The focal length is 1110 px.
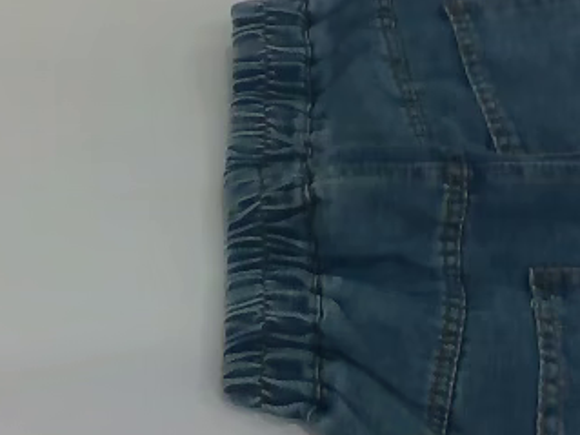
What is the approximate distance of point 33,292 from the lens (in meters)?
0.528

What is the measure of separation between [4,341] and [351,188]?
0.584ft

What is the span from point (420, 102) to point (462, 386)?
16.9cm

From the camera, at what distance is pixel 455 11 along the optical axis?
0.632m

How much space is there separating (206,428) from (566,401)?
0.515 ft

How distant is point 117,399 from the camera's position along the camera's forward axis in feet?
1.625

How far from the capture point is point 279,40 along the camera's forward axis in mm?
603

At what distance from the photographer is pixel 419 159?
0.548 meters

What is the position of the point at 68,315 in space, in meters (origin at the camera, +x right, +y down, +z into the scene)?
(-0.105, 0.046, 0.521)

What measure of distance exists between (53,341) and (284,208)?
0.410 ft

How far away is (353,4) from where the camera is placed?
62.4 centimetres

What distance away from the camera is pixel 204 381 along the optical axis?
503mm

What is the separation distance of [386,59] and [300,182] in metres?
0.104

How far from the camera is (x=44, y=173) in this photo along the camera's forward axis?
57.5cm

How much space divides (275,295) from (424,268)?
0.070m

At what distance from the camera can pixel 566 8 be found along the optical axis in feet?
2.100

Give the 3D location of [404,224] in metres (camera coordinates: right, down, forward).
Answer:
(0.054, 0.003, 0.523)

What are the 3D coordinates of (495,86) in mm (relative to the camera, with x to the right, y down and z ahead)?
(109, -70, 601)
